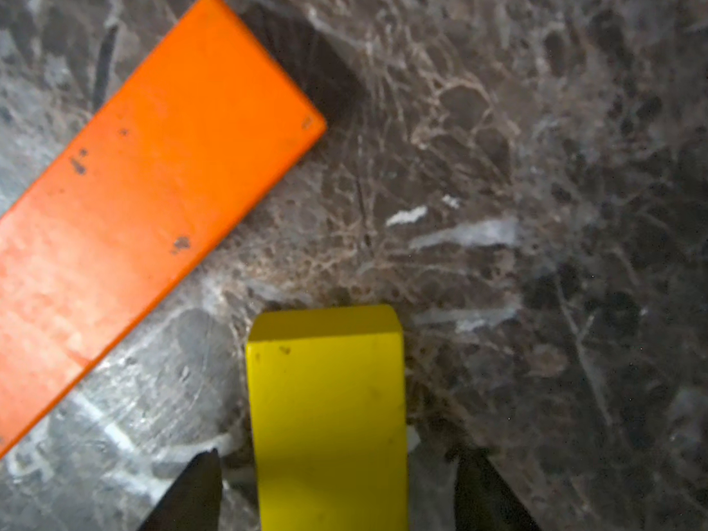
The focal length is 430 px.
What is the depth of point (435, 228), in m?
0.09
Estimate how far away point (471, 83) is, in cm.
8.8
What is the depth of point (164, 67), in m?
0.07
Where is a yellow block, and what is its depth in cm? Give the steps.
Position in the image: (325, 359)
Endpoints: (256, 458), (407, 452)
Apparent size = √((407 - 256)² + (458 - 452)²) = 151 px
Real size ≈ 3.0 cm
Depth = focal length × real size / apparent size = 430 × 3.0 / 151 = 8.5 cm
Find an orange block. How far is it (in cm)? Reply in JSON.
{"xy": [209, 123], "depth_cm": 7.4}
